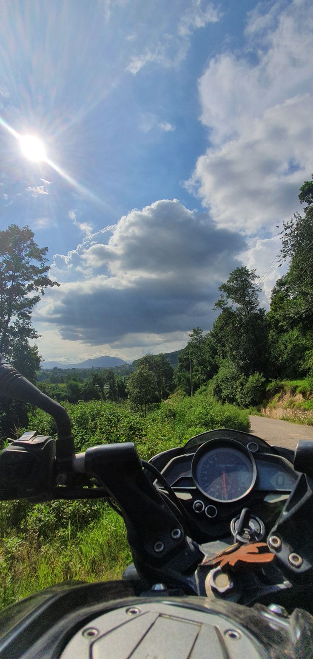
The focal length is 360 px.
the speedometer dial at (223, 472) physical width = 9 cm.
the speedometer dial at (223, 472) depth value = 53 cm.
